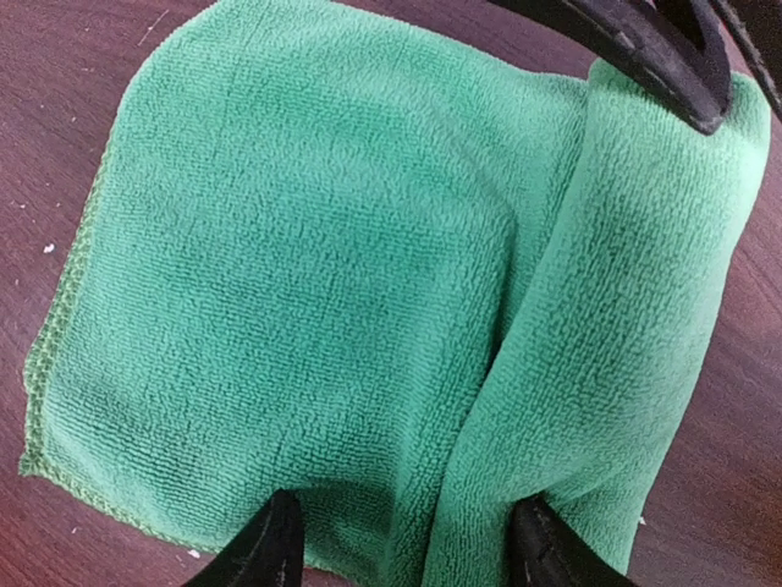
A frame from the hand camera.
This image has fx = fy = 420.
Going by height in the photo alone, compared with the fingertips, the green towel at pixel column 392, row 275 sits higher.
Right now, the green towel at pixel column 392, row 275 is 5.8 centimetres from the gripper tips.
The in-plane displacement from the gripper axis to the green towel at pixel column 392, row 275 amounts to 0.3 centimetres left and 5.1 centimetres up.
